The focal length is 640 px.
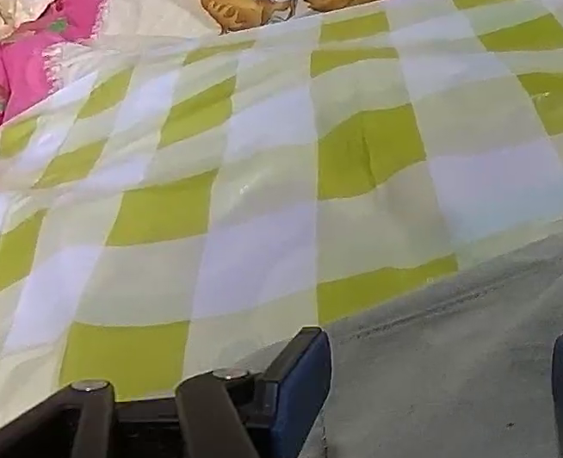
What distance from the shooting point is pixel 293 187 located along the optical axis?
0.305 meters

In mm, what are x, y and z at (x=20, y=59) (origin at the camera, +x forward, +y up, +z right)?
(742, 200, -335)

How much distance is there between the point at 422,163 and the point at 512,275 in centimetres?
11.0

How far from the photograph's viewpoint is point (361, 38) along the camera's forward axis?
467mm

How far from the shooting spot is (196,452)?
0.275 ft

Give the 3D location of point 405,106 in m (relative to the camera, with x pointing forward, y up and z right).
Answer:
(0.320, 0.062, 0.062)

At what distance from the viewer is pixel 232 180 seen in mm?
332

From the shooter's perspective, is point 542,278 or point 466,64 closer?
point 542,278

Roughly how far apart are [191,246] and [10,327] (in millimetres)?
102

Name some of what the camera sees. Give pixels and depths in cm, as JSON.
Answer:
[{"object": "glossy green-and-white checked plastic sheet", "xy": [279, 181], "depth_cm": 31.5}]

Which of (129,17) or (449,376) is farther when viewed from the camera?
(129,17)

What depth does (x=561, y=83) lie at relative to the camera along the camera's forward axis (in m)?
0.290

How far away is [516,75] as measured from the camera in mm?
310

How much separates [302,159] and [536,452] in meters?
0.211

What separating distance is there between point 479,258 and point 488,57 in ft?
0.565

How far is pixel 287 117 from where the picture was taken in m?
0.361

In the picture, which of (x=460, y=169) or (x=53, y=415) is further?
(x=460, y=169)

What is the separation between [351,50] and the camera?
1.351 ft
